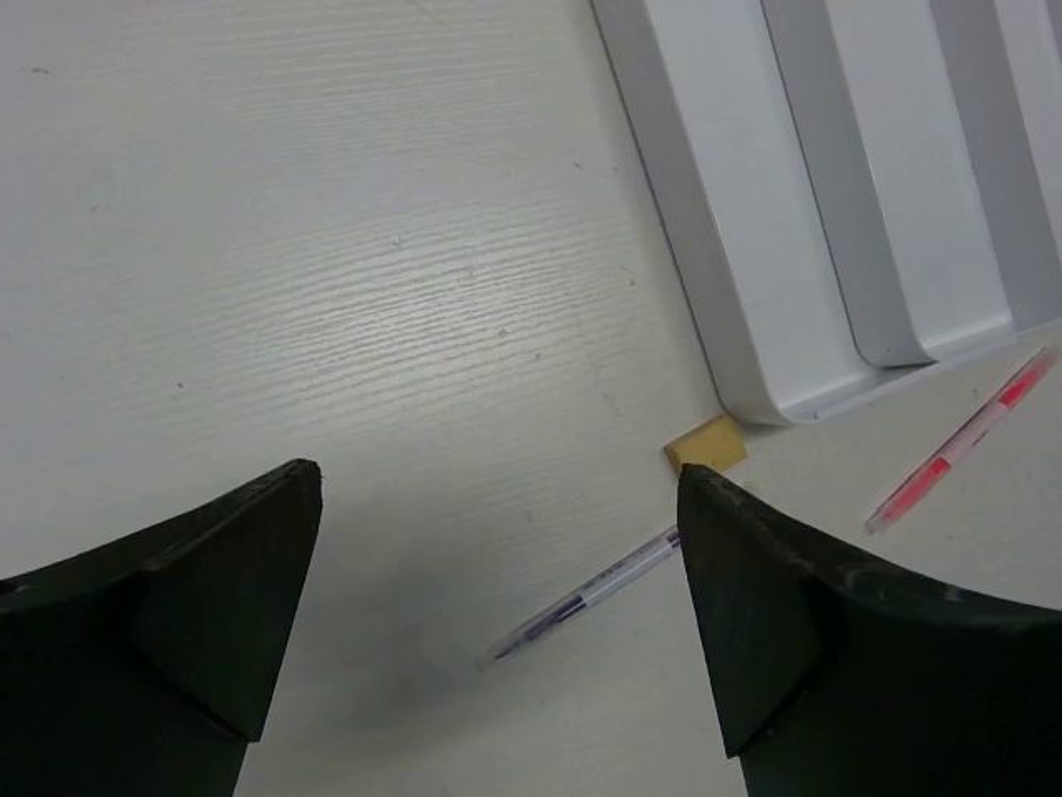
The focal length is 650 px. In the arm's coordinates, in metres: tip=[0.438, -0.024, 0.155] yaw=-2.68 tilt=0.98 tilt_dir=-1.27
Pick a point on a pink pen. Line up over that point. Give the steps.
Pink pen: pixel (959, 444)
Where the gripper would land: (434, 467)
Offset right in the picture ≈ 0.280 m
Offset up in the picture ≈ 0.011 m
Picture right, in the arm's axes = (cos(yaw), sin(yaw)) = (cos(-2.68), sin(-2.68)) = (-0.895, -0.445)
Picture up, in the arm's axes = (-sin(yaw), cos(yaw)) = (0.445, -0.895)
Move = offset right · picture right + offset up · picture up = 0.280 · (-0.895, -0.445) + 0.011 · (0.445, -0.895) = (-0.246, -0.134) m
New position = tip + move = (0.438, -0.024) + (-0.246, -0.134) = (0.192, -0.158) m
Length of the move = √((-0.246)² + (-0.134)²) = 0.280 m
Lined up to begin with (within 0.02 m)? 0.280 ≥ 0.02, so no
